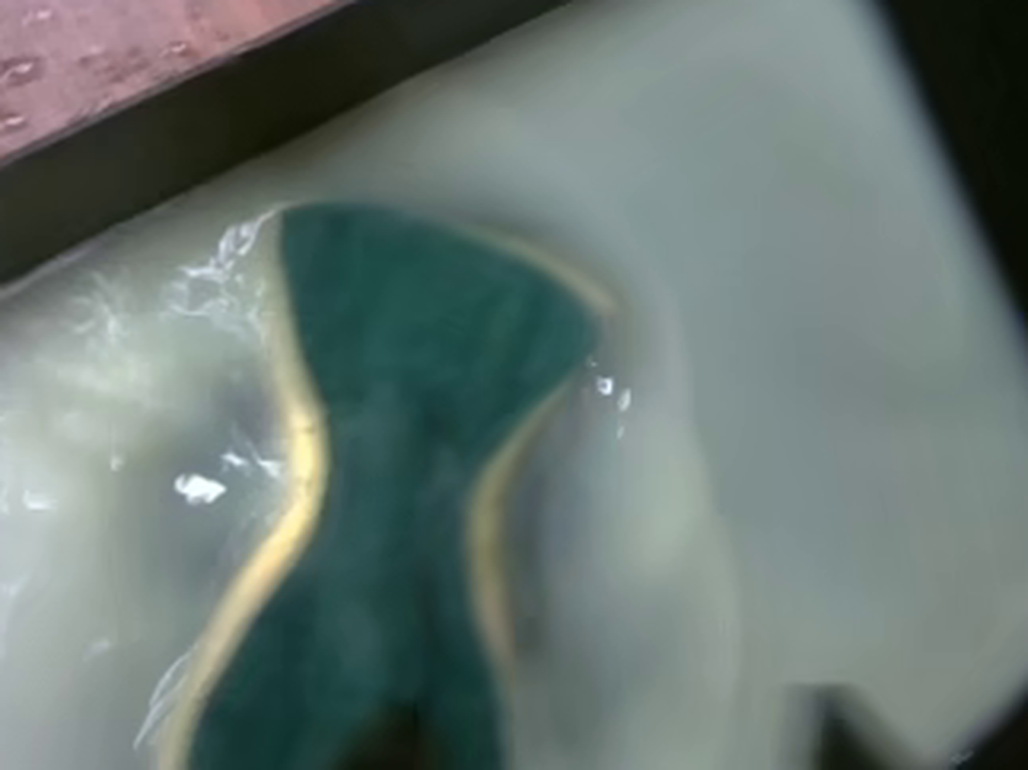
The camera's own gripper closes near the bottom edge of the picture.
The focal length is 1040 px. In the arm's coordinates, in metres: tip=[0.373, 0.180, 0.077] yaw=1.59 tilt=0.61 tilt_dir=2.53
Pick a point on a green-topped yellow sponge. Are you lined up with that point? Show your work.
Green-topped yellow sponge: at (437, 329)
Going straight down, the gripper lands at: (464, 627)
Error right in the picture ≈ -0.005 m
Error up in the picture ≈ 0.042 m
Picture right, in the arm's axes = (cos(yaw), sin(yaw)) = (cos(1.59), sin(1.59)) = (-0.019, 1.000)
Picture up, in the arm's axes = (-sin(yaw), cos(yaw)) = (-1.000, -0.019)
Move = error right · picture right + error up · picture up = -0.005 · (-0.019, 1.000) + 0.042 · (-1.000, -0.019) = (-0.042, -0.006) m
Goal = tip + move = (0.373, 0.180) + (-0.042, -0.006) = (0.331, 0.174) m
Length of the move = √((-0.042)² + (-0.006)²) = 0.042 m
Lined up (within 0.02 m)? 0.042 ≥ 0.02, so no
